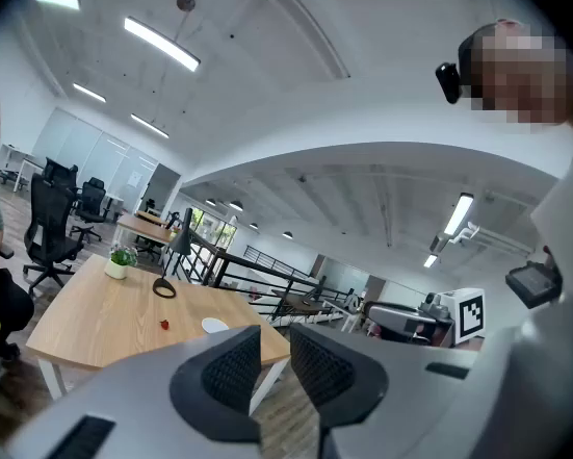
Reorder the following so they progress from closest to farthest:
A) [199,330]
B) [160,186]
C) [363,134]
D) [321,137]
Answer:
[199,330] → [363,134] → [321,137] → [160,186]

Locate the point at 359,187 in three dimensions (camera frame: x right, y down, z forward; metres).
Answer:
(1.662, -0.963, 3.445)

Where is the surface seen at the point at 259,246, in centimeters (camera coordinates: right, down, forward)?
(-105.1, 64.7, 601.2)

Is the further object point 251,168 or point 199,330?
point 251,168

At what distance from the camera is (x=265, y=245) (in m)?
6.019

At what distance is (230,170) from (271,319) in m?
2.793

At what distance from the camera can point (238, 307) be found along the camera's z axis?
1066mm

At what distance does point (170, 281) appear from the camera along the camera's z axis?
2.895ft

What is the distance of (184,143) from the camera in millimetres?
4434

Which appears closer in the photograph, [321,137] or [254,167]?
[321,137]

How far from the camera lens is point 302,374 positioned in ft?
0.272

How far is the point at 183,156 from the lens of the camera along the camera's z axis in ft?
15.446

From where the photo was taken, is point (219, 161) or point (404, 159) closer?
point (404, 159)

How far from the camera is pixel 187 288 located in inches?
36.60

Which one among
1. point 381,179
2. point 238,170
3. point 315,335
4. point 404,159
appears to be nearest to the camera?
point 315,335

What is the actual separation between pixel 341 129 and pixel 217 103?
10.346 feet

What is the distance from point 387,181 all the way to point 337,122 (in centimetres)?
217.1

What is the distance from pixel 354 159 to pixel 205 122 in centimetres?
427.0

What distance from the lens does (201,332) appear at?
1.897ft

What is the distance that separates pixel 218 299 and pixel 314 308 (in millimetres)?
1724

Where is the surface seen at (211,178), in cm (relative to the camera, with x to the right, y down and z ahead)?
(-169.7, -120.7, 331.8)

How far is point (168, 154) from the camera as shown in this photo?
4.312 m

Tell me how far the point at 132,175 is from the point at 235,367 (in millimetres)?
6285
